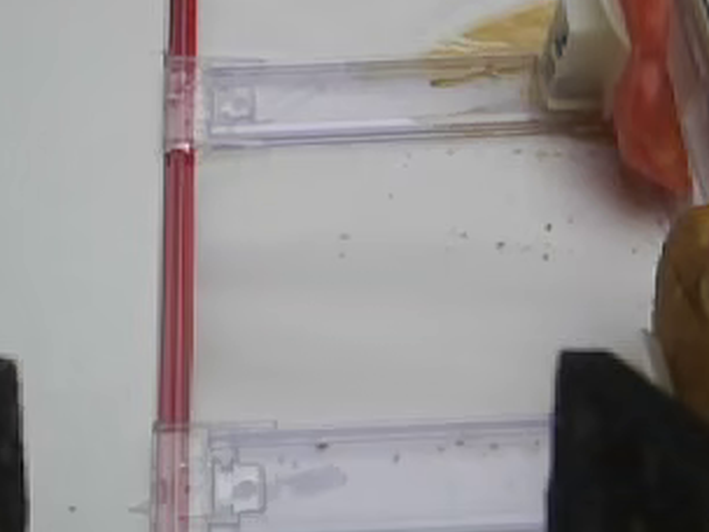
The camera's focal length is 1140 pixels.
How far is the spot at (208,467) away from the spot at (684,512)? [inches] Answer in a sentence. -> I'd say 9.8 inches.
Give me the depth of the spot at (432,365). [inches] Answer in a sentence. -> It's roughly 13.8 inches from the lens.
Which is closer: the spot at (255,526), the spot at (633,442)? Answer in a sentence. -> That would be the spot at (633,442).
